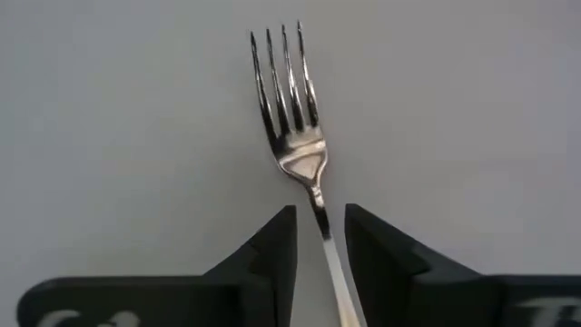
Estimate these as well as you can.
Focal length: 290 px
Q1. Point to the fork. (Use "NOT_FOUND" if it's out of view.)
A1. [303, 156]

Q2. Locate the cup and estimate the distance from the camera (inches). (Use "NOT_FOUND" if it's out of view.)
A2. NOT_FOUND

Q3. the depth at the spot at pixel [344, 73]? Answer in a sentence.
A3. The spot at pixel [344, 73] has a depth from the camera of 4.3in.

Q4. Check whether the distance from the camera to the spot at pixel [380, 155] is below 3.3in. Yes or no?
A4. No

